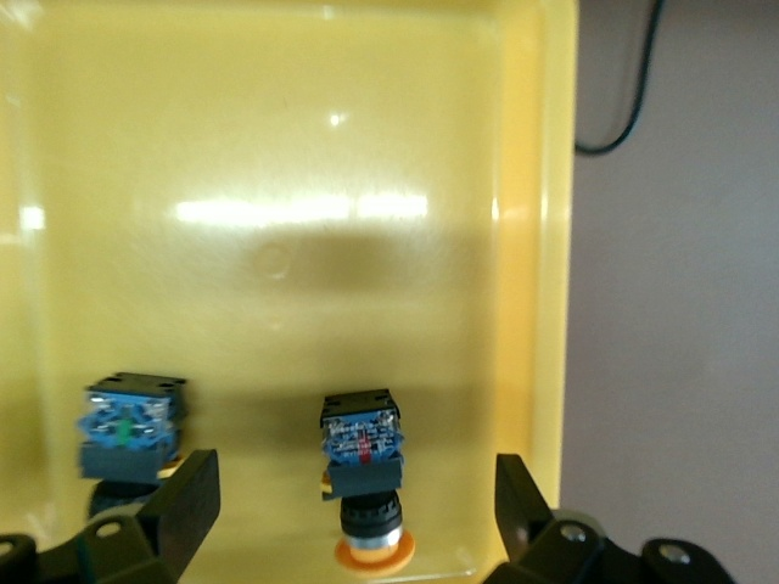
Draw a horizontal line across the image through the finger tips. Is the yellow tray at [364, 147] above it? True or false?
True
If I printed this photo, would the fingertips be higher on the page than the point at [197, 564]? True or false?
True
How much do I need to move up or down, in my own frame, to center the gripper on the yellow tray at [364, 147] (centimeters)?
12.1 up
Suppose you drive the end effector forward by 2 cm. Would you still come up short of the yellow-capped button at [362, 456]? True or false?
True
